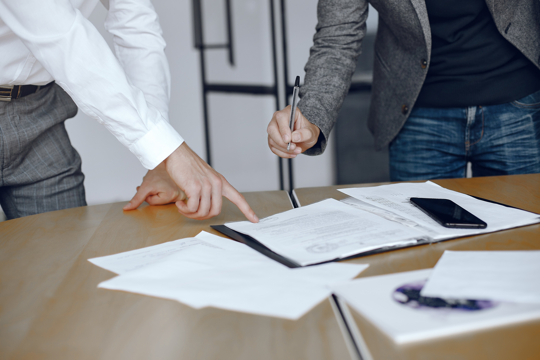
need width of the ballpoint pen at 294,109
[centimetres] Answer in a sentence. The span of the ballpoint pen at 294,109 from edge to edge is 1.1 cm.
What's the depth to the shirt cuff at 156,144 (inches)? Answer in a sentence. The camera is separated from the shirt cuff at 156,144 by 33.3 in.
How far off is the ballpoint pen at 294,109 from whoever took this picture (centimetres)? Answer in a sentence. The ballpoint pen at 294,109 sits 101.9 cm from the camera.
